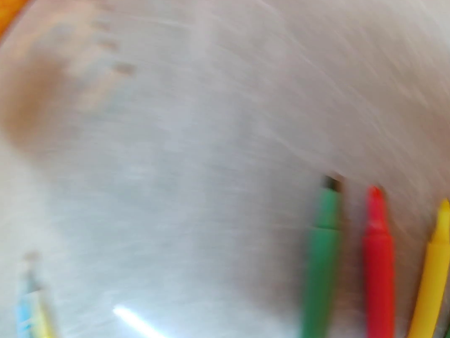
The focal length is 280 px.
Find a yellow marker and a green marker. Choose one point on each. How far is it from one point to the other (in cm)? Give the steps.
Yellow marker: pixel (439, 247), depth ≈ 13.0 cm
Green marker: pixel (324, 250), depth ≈ 13.2 cm
Gap in the image plane ≈ 6.6 cm
Depth gap = 13.2 - 13.0 = 0.2 cm
Distance = √(gap in the image plane² + depth gap²) = √(6.6² + 0.2²) = 6.6 cm
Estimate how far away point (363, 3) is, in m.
0.164
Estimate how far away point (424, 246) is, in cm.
14.1
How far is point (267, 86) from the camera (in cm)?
15.7
